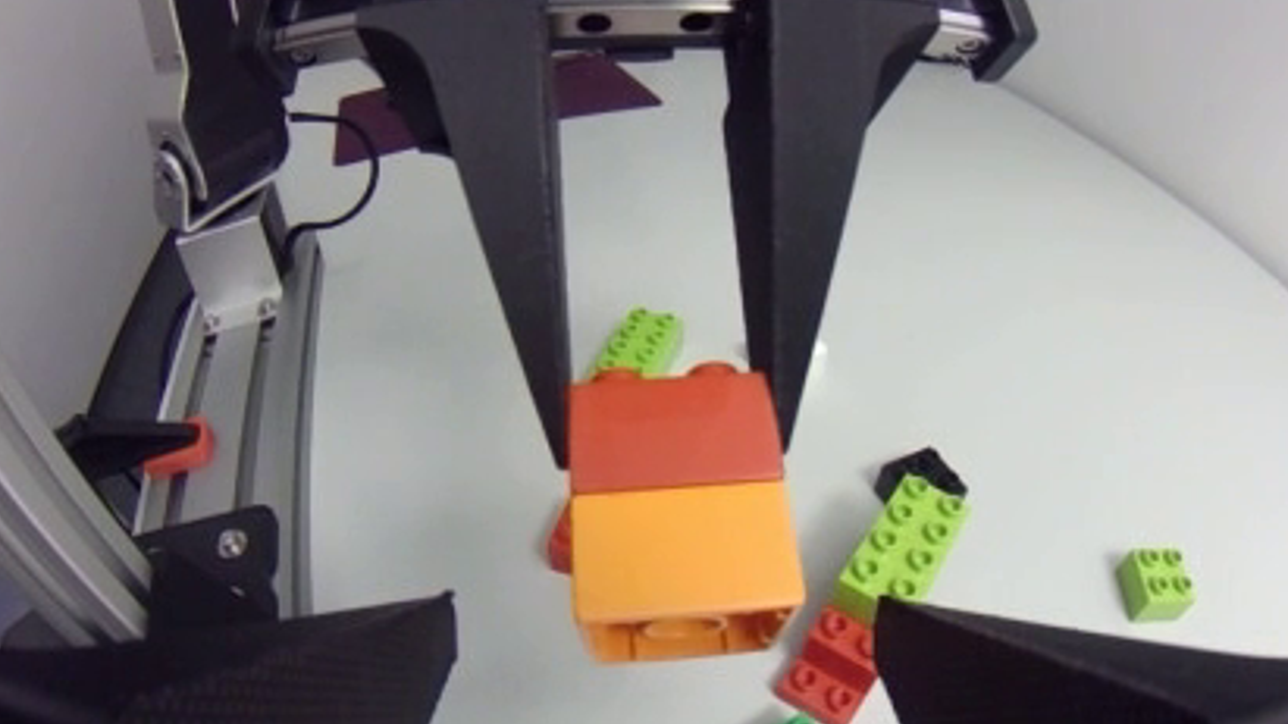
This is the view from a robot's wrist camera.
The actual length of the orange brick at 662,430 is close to 1.2 in.
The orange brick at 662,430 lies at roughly 4.1 in from the camera.
